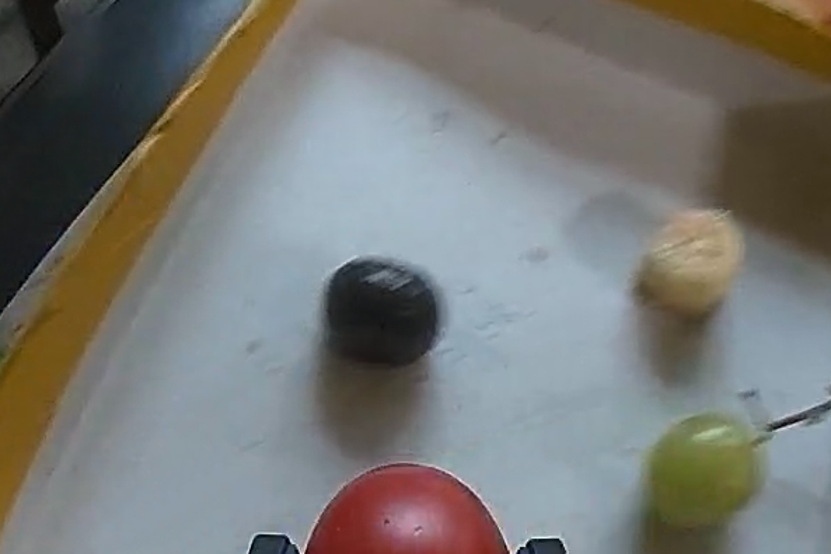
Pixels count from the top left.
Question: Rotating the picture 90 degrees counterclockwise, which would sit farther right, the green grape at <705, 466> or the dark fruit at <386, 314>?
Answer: the green grape

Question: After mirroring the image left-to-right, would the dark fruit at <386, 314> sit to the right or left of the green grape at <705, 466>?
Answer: right

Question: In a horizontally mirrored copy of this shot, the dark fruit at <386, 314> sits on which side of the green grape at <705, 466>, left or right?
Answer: right

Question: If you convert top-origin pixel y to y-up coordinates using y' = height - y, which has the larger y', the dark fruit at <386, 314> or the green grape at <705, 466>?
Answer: the dark fruit

